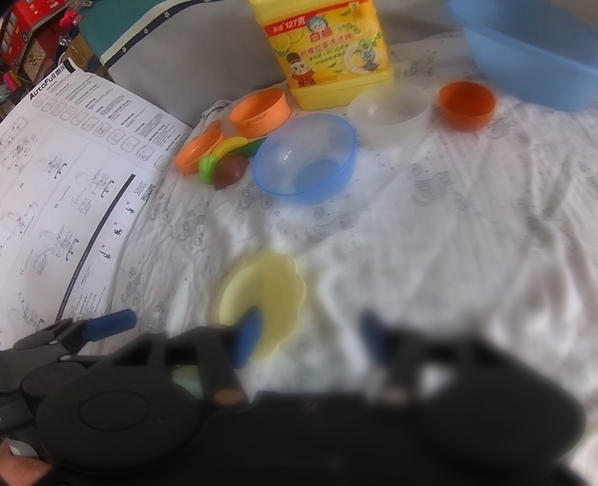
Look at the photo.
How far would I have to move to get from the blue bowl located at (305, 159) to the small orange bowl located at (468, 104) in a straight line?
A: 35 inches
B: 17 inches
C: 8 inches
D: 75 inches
C: 8 inches
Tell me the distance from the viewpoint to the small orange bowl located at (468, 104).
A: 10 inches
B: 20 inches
A: 10 inches
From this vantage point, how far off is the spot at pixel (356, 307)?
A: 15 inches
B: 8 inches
B: 8 inches
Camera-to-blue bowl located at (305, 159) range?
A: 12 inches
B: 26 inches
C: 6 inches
A: 12 inches
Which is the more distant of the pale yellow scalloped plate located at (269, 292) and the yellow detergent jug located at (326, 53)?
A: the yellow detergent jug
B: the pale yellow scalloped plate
A: the yellow detergent jug
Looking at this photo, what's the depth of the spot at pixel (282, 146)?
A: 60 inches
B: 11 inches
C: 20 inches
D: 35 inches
B: 11 inches
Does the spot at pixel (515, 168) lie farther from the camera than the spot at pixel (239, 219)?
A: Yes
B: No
B: No
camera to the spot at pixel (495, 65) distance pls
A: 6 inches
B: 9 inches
B: 9 inches
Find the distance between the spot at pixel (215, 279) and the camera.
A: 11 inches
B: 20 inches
A: 11 inches
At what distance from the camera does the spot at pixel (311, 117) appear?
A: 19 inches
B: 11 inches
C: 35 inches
B: 11 inches
